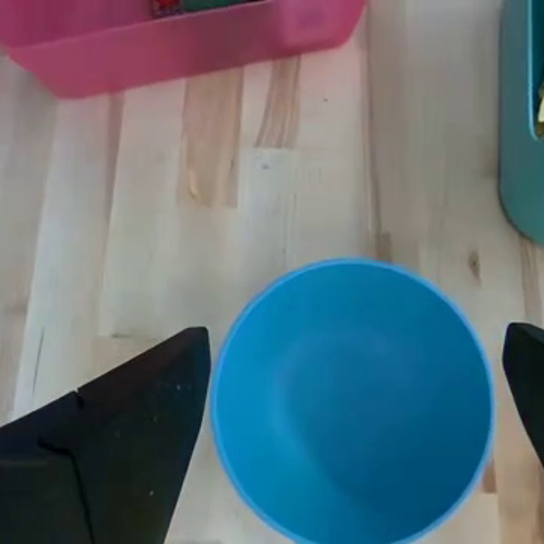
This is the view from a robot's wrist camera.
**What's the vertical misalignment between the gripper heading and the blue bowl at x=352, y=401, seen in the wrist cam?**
Down by 5.3 inches

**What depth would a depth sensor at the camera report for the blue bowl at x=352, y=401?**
12.5 inches

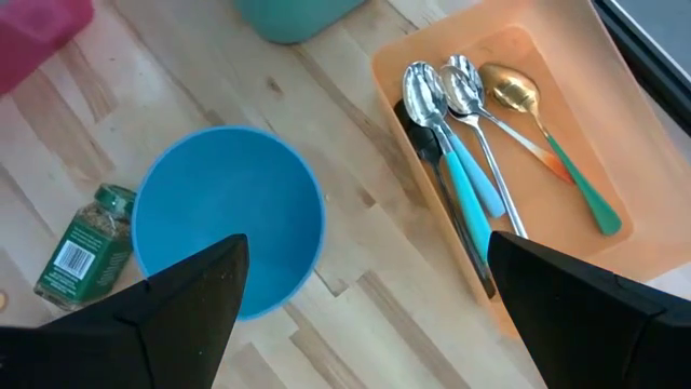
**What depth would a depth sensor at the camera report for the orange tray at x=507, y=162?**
13.3 inches

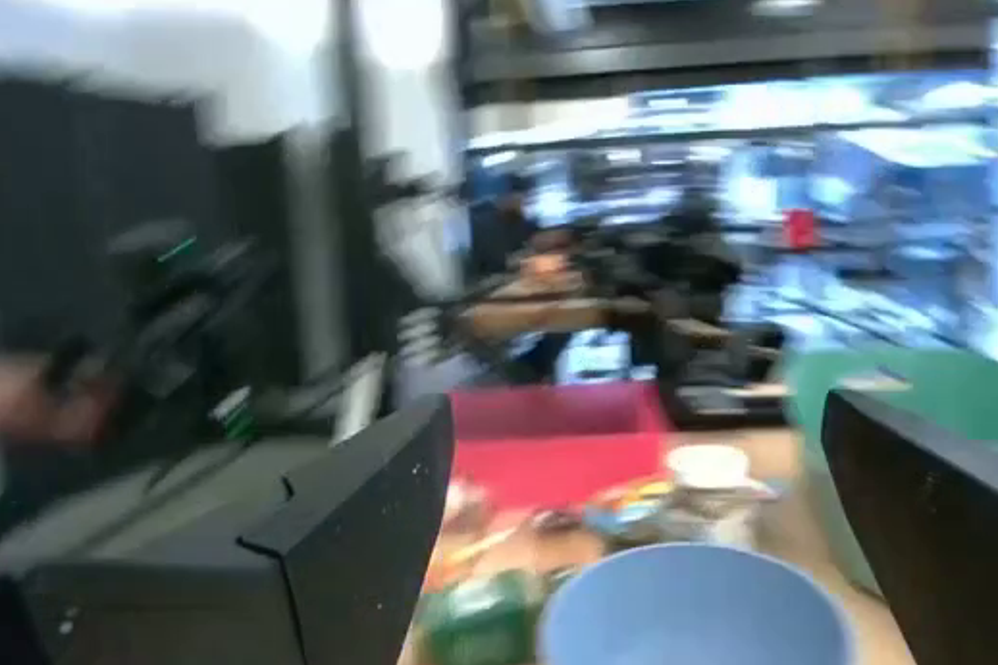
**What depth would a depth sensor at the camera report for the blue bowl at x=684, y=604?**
14.7 inches

